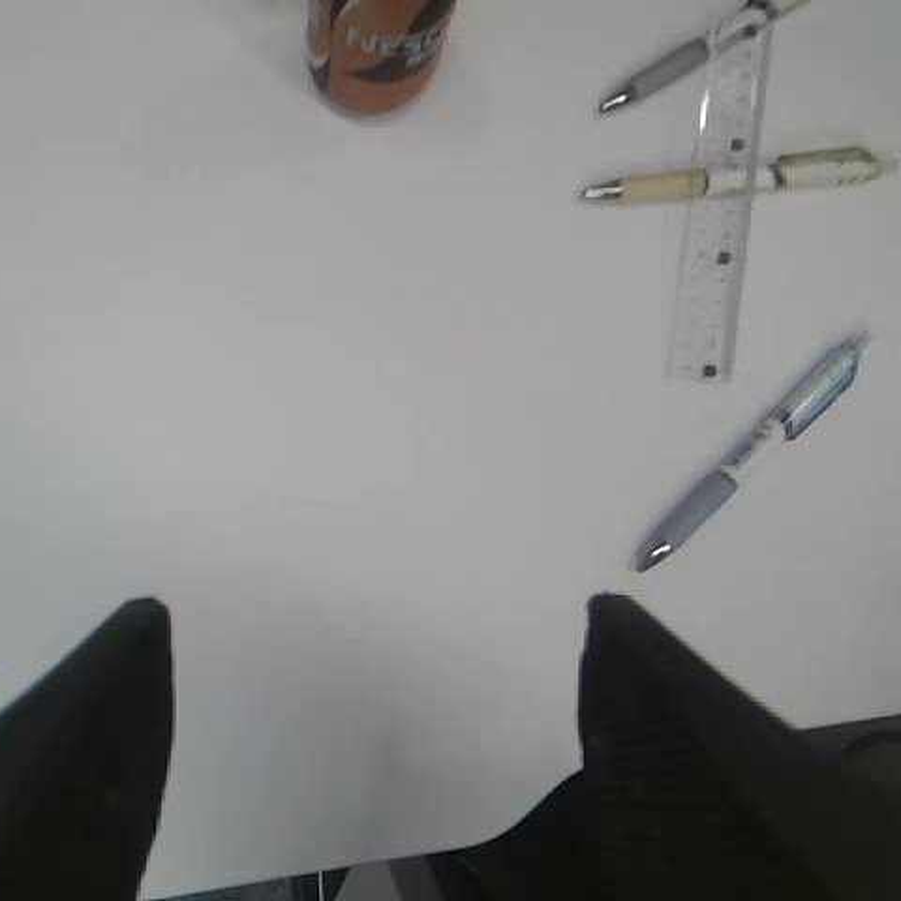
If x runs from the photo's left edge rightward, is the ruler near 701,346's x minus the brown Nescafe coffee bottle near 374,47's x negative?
no

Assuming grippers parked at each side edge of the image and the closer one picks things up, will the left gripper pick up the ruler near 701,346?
no

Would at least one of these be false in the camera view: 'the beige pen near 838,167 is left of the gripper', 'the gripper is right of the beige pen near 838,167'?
yes

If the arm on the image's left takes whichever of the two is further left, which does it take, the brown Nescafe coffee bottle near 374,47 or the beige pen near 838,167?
the brown Nescafe coffee bottle

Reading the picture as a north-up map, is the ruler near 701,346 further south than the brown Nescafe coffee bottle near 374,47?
yes

